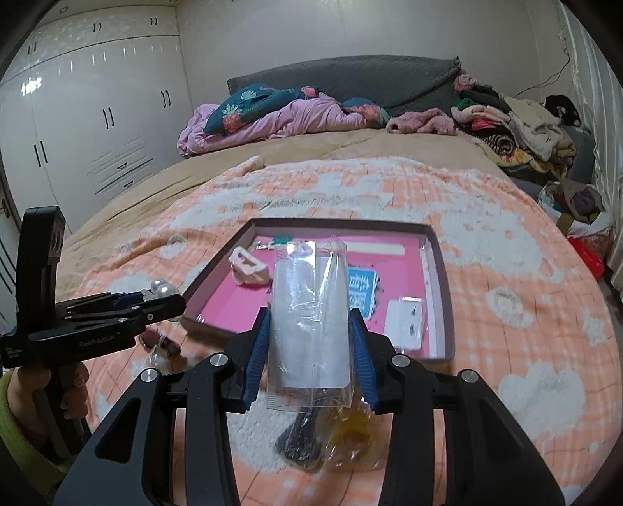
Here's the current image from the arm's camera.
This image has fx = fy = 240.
Looking at this photo, what's the depth of pixel <178, 113>? (in inches) Number only.
84.0
Pixel <171, 332> or pixel <171, 277>, which one's closer?
pixel <171, 332>
Need to know if pixel <191, 285> is further from the camera than pixel <450, 104>. (yes/no)
No
Compute the norm of the vector from pixel <171, 332> to pixel <494, 349>. (in inches) Number only.
15.5
Camera-to-pixel <369, 296> range? (in inches) Number only.
11.0
Length of the straight line joining pixel <171, 277> and pixel <178, 113>? (in inches) Number only.
109.4
How much distance separates the camera from pixel <494, 349>? (in inches) Number only.
7.3
